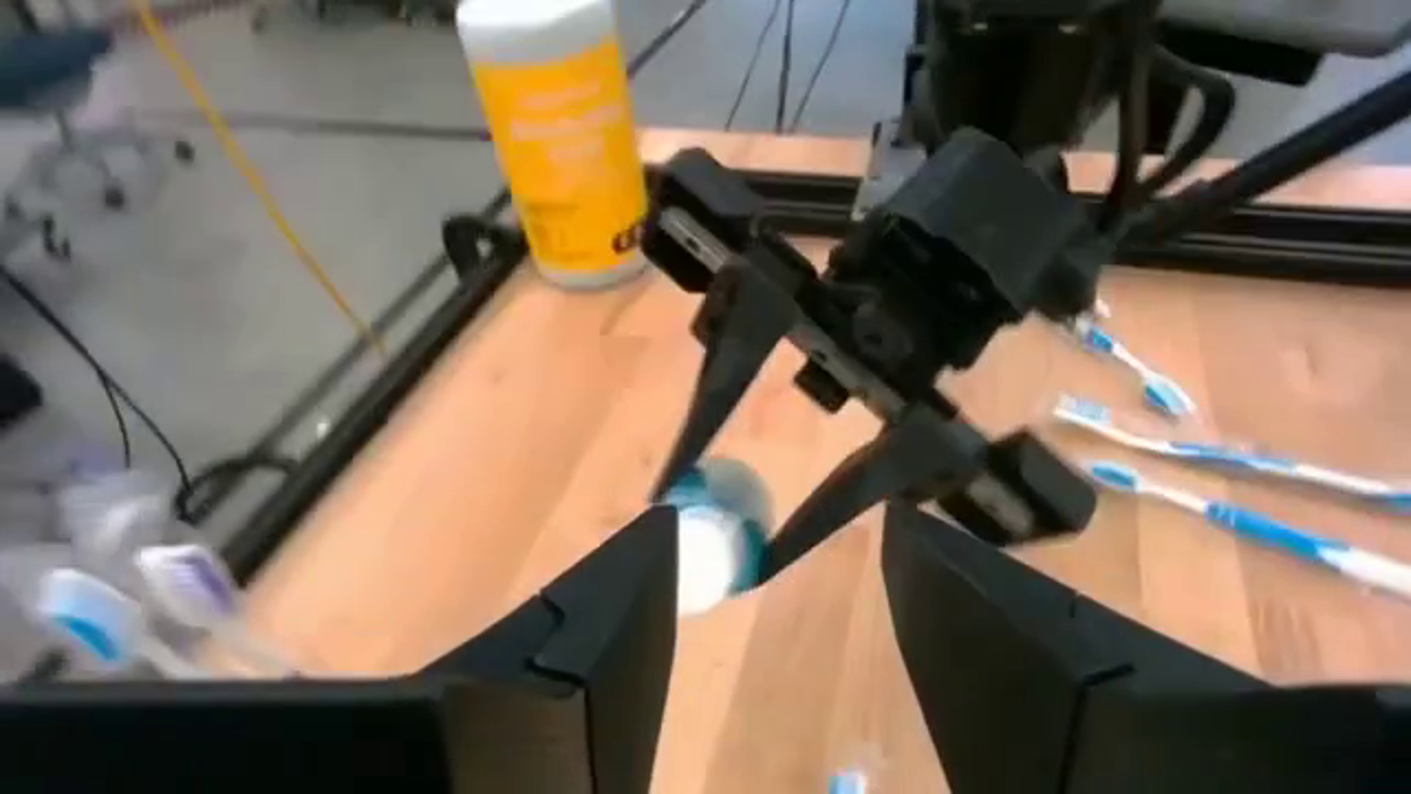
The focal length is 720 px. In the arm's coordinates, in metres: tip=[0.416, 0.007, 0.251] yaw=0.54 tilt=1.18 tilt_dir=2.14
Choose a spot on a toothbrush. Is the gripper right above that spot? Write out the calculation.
Toothbrush: at (1363, 565)
Where the gripper would land: below the image
Offset right in the image ≈ 0.294 m
Offset up in the image ≈ 0.136 m
Image right, in the arm's axes = (cos(yaw), sin(yaw)) = (cos(0.54), sin(0.54)) = (0.858, 0.514)
Image up, in the arm's axes = (-sin(yaw), cos(yaw)) = (-0.514, 0.858)
Move = offset right · image right + offset up · image up = 0.294 · (0.858, 0.514) + 0.136 · (-0.514, 0.858) = (0.182, 0.268) m
New position = tip + move = (0.416, 0.007) + (0.182, 0.268) = (0.598, 0.275) m
Length of the move = √(0.182² + 0.268²) = 0.324 m
Lined up (within 0.02 m)? 0.324 ≥ 0.02, so no
